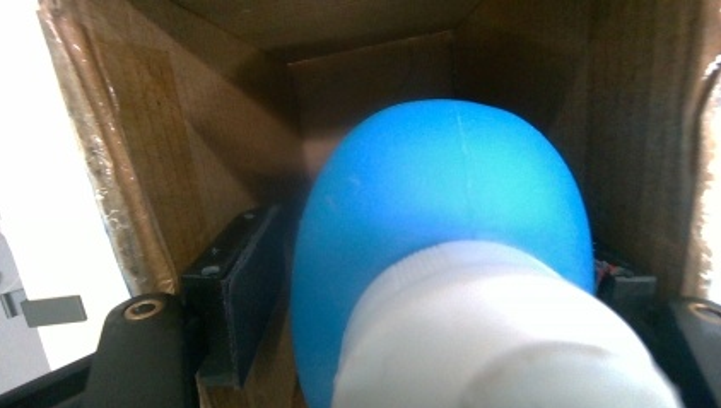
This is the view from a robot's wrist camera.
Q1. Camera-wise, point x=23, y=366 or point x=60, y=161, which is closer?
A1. point x=60, y=161

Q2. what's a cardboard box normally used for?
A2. storing or shipping things

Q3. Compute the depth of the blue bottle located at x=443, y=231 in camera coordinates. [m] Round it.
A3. 0.07

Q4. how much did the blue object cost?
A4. can't tell from a photo

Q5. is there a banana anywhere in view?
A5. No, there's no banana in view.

